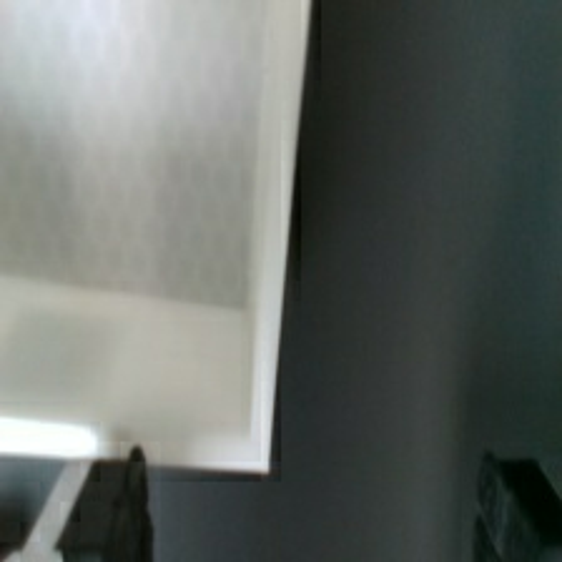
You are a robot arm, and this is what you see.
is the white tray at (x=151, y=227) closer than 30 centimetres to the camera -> yes
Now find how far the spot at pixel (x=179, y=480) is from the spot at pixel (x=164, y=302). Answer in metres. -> ~0.039 metres
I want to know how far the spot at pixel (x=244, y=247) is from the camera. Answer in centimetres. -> ~12.6 centimetres
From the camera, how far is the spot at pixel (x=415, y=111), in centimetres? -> ~12.3 centimetres
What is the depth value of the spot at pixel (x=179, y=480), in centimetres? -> ~14.2 centimetres
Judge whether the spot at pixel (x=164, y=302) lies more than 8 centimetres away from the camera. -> yes
